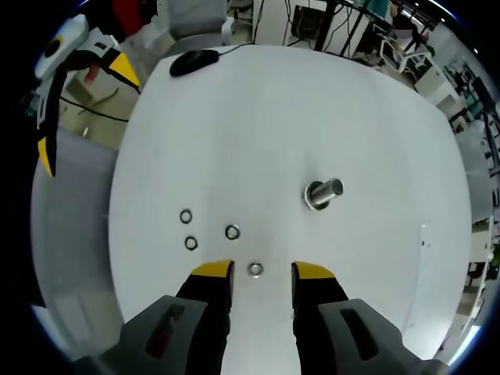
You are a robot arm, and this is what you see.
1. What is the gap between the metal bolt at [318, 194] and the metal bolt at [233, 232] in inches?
About 3.4 inches.
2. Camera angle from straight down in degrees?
About 14°.
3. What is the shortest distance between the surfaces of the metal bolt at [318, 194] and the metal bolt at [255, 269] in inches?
About 3.5 inches.
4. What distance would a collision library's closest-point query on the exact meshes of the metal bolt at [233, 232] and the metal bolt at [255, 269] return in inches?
About 1.4 inches.
